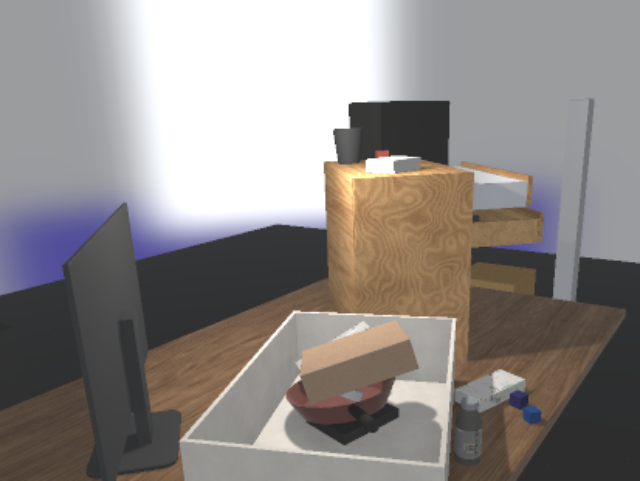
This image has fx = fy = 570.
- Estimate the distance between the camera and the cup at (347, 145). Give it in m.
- It's about 1.69 metres away.
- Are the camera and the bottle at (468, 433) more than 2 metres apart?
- no
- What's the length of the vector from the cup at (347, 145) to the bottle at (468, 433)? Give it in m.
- The distance is about 0.95 metres.
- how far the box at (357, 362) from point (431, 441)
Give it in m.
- Close to 0.26 metres.
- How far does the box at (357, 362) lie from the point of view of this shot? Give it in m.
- 1.02 metres from the camera.
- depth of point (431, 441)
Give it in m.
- Around 1.11 metres.
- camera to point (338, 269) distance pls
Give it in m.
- Depth: 1.66 metres.
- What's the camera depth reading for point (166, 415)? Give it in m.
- Around 1.25 metres.
